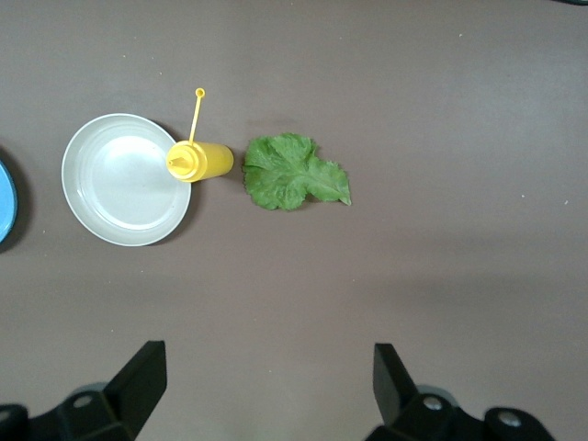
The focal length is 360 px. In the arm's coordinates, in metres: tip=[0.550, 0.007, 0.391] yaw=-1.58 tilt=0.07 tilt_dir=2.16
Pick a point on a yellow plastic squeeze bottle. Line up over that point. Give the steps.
Yellow plastic squeeze bottle: at (193, 161)
Spot straight below the gripper: (301, 221)
Error right in the picture ≈ -0.111 m
Error up in the picture ≈ 0.091 m
Picture right, in the arm's axes = (cos(yaw), sin(yaw)) = (cos(-1.58), sin(-1.58)) = (-0.009, -1.000)
Picture up, in the arm's axes = (-sin(yaw), cos(yaw)) = (1.000, -0.009)
Move = error right × picture right + error up × picture up = -0.111 × (-0.009, -1.000) + 0.091 × (1.000, -0.009) = (0.092, 0.110) m
Goal = tip + move = (0.550, 0.007) + (0.092, 0.110) = (0.642, 0.117) m
Length of the move = √(0.092² + 0.110²) = 0.143 m
Already lined up (within 0.02 m)? 0.143 ≥ 0.02, so no
